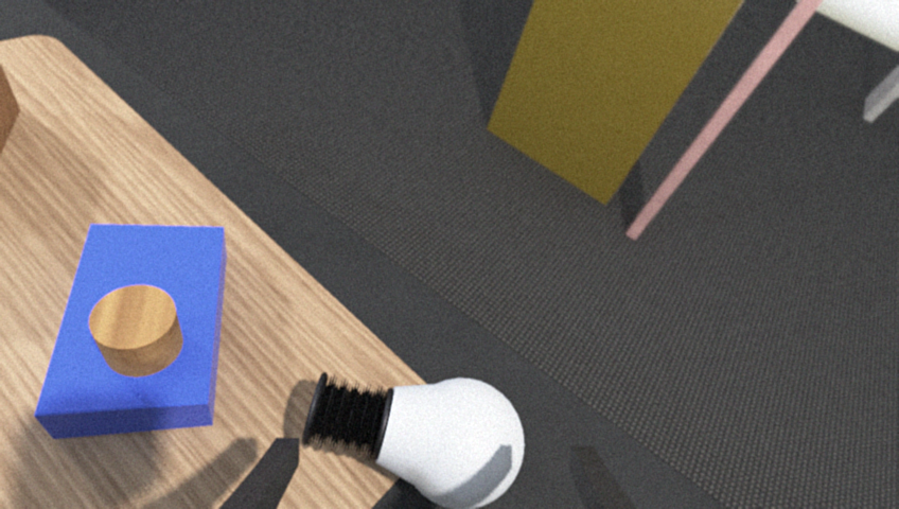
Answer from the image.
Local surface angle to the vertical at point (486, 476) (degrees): 40
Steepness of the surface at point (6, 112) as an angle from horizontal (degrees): 90
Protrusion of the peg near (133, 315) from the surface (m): 0.019
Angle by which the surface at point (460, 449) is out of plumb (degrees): 59
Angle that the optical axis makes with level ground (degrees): 48
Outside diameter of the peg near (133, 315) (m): 0.024
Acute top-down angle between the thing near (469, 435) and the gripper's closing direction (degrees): 6
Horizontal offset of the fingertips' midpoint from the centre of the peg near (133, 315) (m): 0.105
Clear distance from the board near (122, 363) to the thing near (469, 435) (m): 0.034
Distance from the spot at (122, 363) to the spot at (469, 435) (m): 0.113
